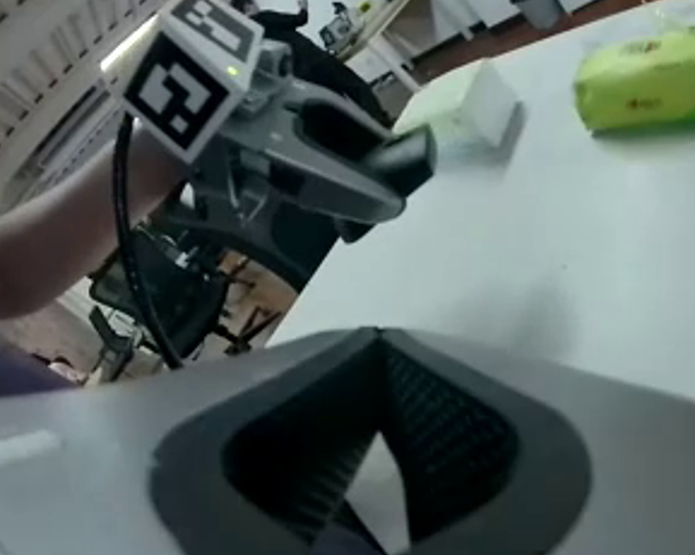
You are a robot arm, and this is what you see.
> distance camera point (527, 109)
14.9 inches.
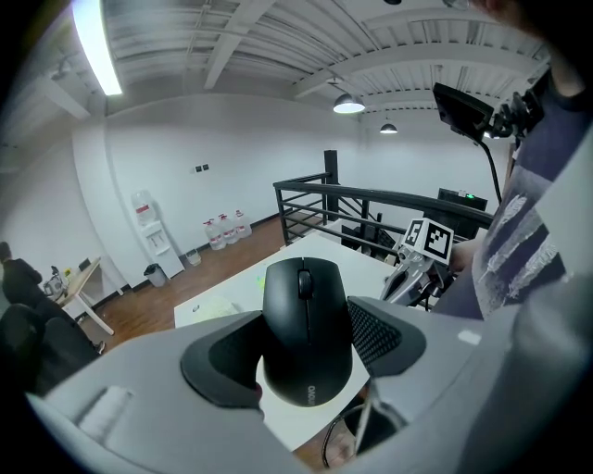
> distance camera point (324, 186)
42.5 inches.
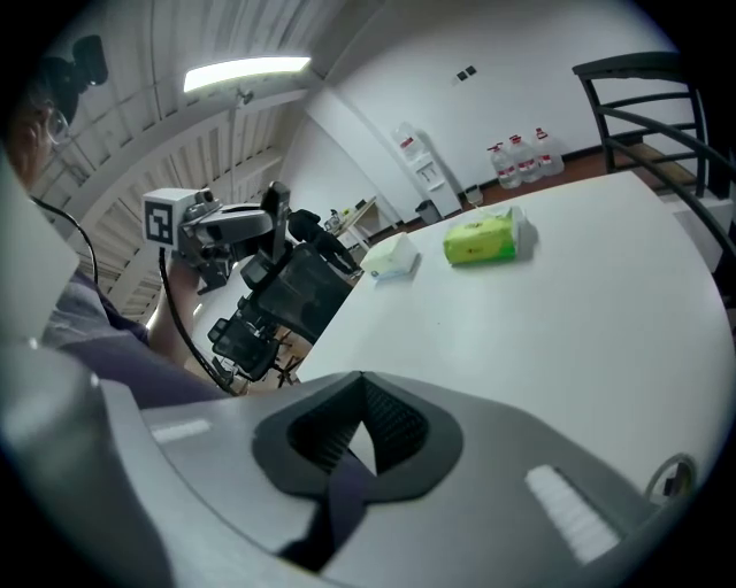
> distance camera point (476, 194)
68.5 inches.
